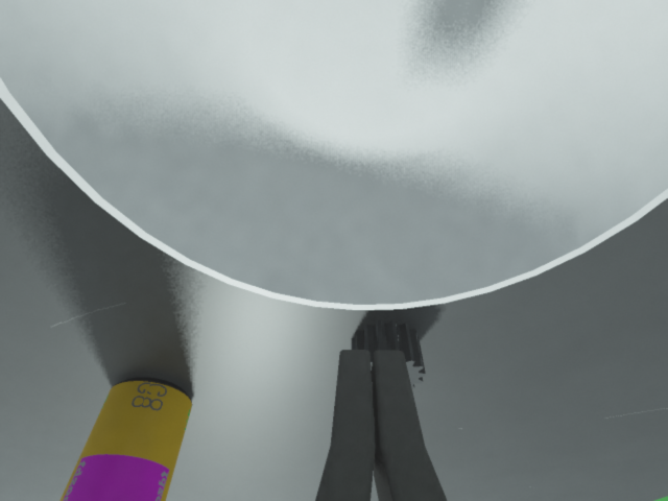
I'm trying to figure out if the gear @ 392,341 or the surface at 150,78 is closer to the camera. Which?
the surface at 150,78

Depth ordering question: the surface at 32,301 in front of the surface at 599,96 relative to the camera?
no

The bowl @ 352,134 to the surface at 32,301, how far? (in millimeters)
184 millimeters

The surface at 329,51 further away than the surface at 100,230?
no

